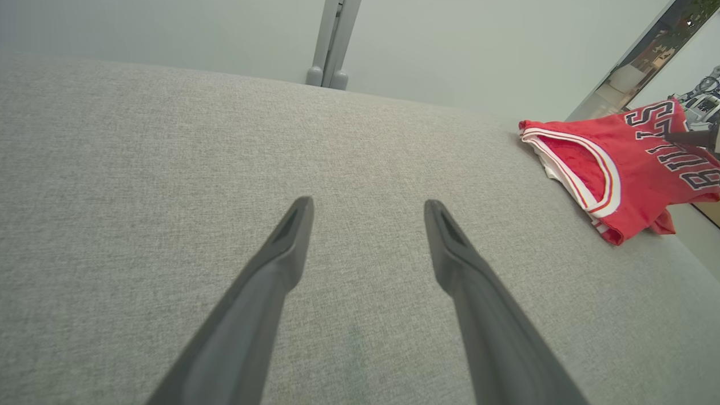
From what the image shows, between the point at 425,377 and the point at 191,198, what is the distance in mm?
177

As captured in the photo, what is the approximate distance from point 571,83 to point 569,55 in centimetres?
12.8

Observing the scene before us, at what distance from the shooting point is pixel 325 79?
2.382 feet

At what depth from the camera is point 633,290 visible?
10.87 inches

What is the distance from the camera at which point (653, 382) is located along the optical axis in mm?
216

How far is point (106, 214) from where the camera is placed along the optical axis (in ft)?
0.503

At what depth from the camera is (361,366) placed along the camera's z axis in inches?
5.82

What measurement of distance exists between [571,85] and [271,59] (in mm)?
1043

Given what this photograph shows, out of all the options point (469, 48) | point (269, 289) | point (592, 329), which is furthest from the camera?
point (469, 48)

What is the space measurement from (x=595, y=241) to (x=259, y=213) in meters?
0.354

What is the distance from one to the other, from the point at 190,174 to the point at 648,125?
56.3cm

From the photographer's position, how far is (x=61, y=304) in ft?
0.399

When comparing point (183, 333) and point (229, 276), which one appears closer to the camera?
point (183, 333)

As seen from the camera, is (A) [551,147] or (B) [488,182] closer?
(B) [488,182]

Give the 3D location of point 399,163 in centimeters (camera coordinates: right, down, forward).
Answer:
(4.0, -4.0, 27.4)

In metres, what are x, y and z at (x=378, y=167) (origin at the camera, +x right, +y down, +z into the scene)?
(0.018, -0.033, 0.258)

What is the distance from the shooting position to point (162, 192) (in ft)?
0.568

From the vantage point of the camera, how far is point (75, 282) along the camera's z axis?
12.9cm

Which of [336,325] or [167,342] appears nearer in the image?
[167,342]

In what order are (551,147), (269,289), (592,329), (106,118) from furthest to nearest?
1. (551,147)
2. (592,329)
3. (106,118)
4. (269,289)

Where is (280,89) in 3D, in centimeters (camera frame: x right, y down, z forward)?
(-9.3, -13.4, 32.1)

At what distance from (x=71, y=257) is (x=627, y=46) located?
4.660ft

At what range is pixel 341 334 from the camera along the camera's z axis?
0.154 metres
